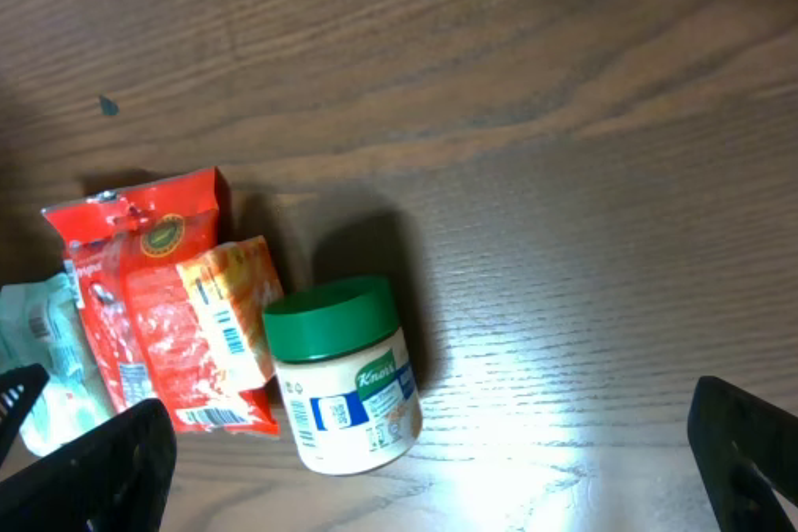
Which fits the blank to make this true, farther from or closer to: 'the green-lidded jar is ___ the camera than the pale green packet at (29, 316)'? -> closer to
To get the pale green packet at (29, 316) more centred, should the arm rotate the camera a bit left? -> yes
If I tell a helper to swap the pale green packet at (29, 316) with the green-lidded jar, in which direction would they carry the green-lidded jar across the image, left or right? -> left
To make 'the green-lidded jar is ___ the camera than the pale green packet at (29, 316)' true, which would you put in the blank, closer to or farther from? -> closer to
